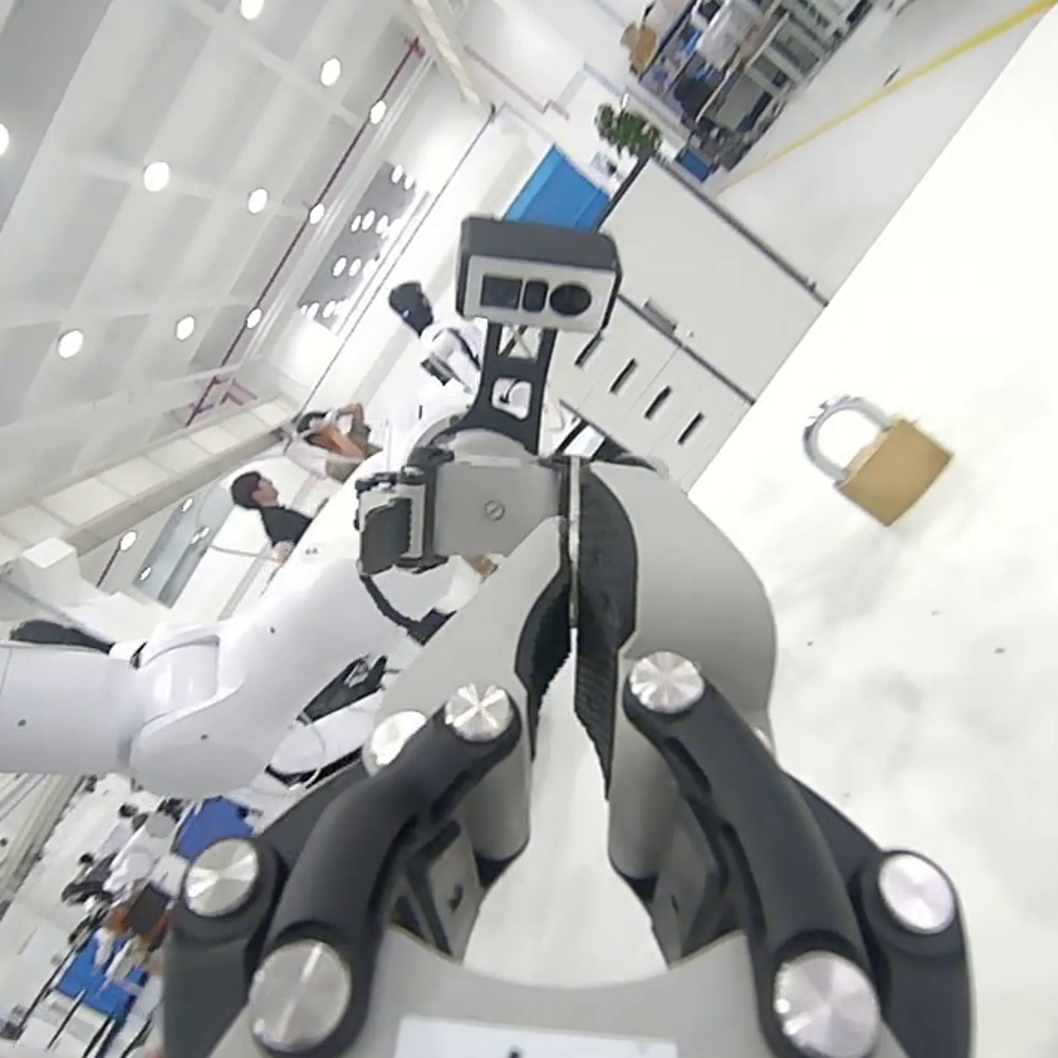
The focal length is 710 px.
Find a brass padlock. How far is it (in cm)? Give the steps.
Location: (884, 462)
Endpoints: (838, 493), (900, 416)
Size in pixels = √((900 - 838)² + (493 - 416)²) = 99 px
Real size ≈ 4.3 cm
Distance = focal length × real size / size in pixels = 710 × 4.3 / 99 = 30.8 cm
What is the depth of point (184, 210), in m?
4.86
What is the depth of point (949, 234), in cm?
44.3
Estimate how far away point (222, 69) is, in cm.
434.0
